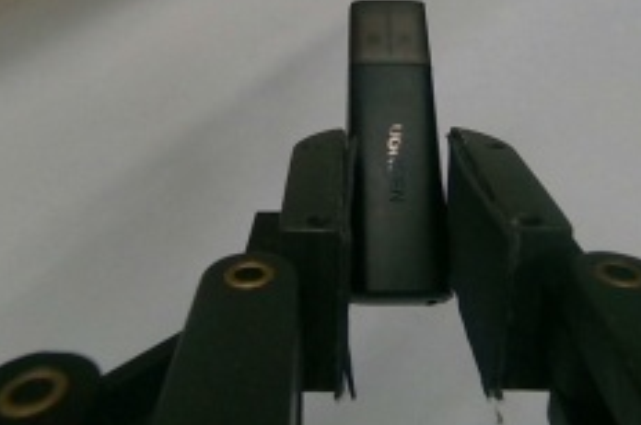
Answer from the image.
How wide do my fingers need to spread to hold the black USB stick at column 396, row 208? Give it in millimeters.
13 millimeters
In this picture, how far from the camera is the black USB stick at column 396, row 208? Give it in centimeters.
9.1 centimeters
